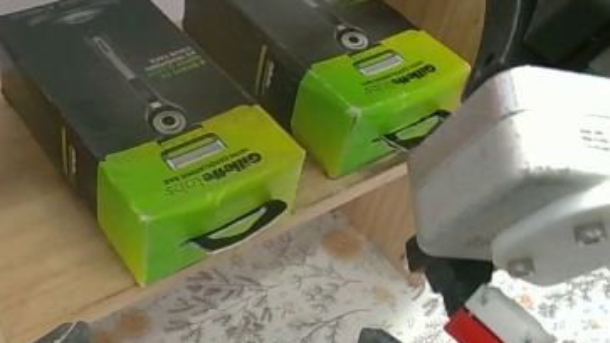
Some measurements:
Query: If the hand sits mid-frame, which side of it, right or left, has more room to spare because of the shelf board at (52,271)?
Result: right
Query: Does the part of the shelf board at (52,271) lie within pixel columns 0 to width / 2?
Result: yes
